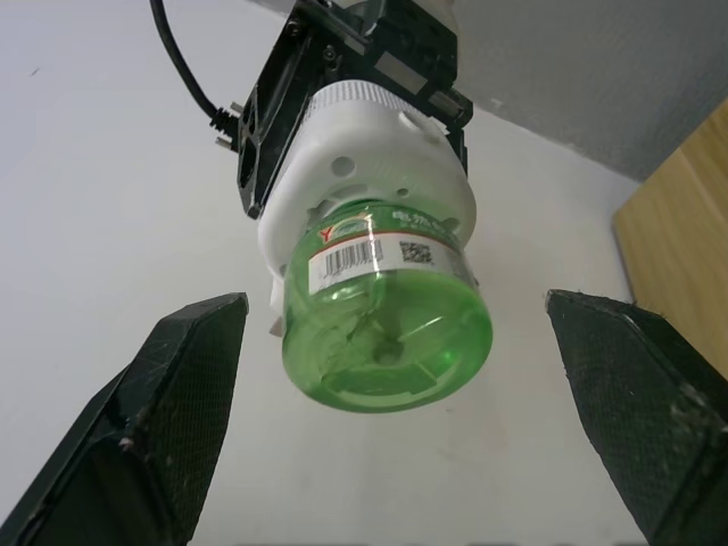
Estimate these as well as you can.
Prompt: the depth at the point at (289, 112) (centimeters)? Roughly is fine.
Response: Around 14 centimeters.

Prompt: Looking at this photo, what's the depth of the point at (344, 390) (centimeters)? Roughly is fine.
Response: About 11 centimeters from the camera.

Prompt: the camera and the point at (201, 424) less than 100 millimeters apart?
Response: Yes.

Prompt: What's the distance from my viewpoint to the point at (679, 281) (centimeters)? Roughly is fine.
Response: Roughly 40 centimeters from the viewpoint.

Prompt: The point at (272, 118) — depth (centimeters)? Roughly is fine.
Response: It's roughly 14 centimeters from the lens.

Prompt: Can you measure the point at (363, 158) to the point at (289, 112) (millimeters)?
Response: Approximately 48 millimeters.

